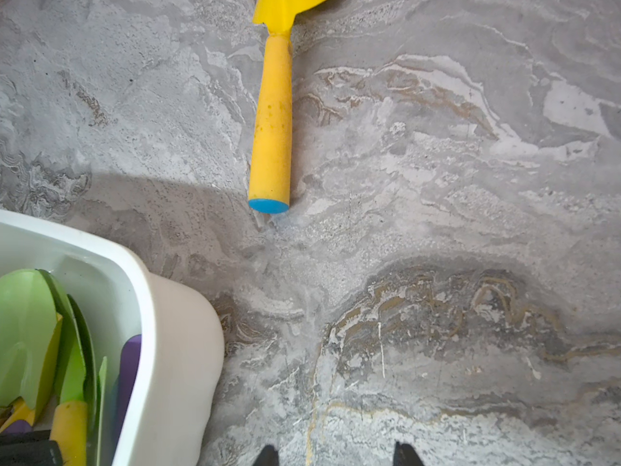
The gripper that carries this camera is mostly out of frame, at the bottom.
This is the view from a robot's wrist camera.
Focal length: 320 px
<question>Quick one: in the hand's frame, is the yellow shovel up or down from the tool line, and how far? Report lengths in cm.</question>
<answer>up 4.1 cm</answer>
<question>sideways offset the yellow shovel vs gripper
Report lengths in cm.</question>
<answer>left 4.3 cm</answer>
